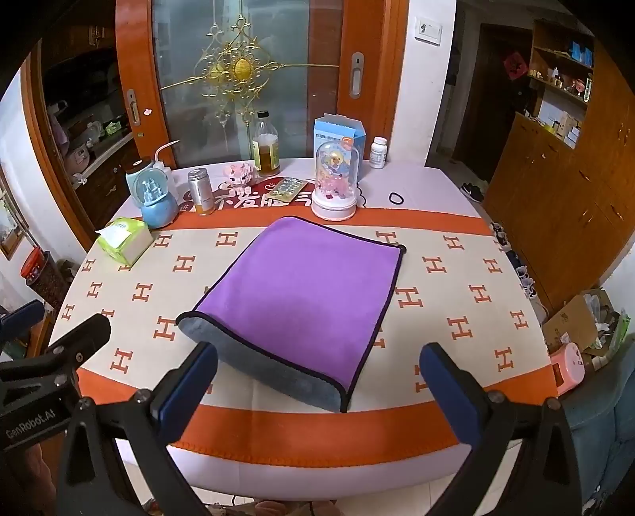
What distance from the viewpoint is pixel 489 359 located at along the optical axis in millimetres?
330

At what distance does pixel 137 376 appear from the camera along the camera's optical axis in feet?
0.954

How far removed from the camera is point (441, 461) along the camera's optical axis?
23.3cm

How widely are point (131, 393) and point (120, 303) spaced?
196 millimetres

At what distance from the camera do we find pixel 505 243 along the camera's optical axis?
156.2 cm

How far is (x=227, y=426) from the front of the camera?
26.8 centimetres

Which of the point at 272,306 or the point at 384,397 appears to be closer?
the point at 384,397

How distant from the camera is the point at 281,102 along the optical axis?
63.9 centimetres

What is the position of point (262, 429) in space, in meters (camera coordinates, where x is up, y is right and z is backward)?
(-0.209, -0.075, -0.270)

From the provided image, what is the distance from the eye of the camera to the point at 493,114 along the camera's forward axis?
5.775 ft

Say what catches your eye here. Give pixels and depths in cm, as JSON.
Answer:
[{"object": "black cap", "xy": [263, 114], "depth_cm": 53.1}, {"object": "pink block pig", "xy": [240, 175], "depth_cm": 56.5}, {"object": "white pill bottle", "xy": [378, 152], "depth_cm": 67.4}, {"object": "blue carton", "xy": [337, 131], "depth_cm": 52.8}, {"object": "green tissue pack", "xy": [125, 240], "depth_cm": 40.4}, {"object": "foil blister sheet", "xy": [287, 189], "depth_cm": 61.2}]

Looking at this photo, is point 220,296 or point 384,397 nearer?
point 384,397

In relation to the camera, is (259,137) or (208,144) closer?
(259,137)

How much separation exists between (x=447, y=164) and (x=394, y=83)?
2597 mm

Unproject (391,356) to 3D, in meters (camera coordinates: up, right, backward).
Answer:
(-0.127, 0.112, -0.344)

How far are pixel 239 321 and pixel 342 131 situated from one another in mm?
487

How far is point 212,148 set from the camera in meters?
0.753

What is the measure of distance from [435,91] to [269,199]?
0.650 metres
